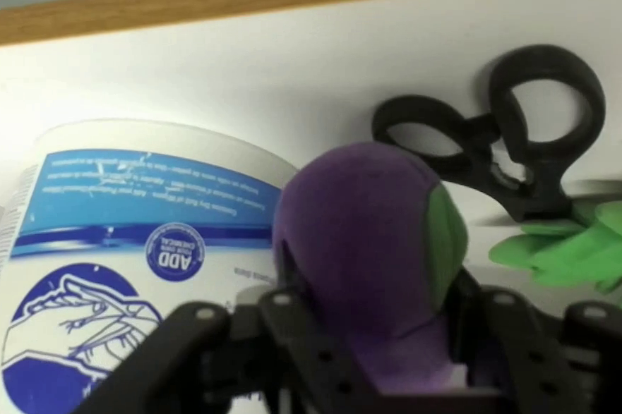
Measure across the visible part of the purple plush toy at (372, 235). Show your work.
Actual size ≈ 6.6 cm
Endpoints: (320, 156), (447, 350)
Size in pixels = √((447 − 320)² + (350 − 156)²) = 232 px
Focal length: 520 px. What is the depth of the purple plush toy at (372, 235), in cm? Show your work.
Distance from the camera = focal length × actual size / size in pixels = 520 × 6.6 / 232 = 14.8 cm
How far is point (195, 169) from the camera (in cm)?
22.2
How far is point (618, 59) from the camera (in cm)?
15.3
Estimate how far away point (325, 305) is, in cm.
14.2
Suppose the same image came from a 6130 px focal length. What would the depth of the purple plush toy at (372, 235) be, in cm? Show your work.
Distance from the camera = focal length × actual size / size in pixels = 6130 × 6.6 / 232 = 174.4 cm
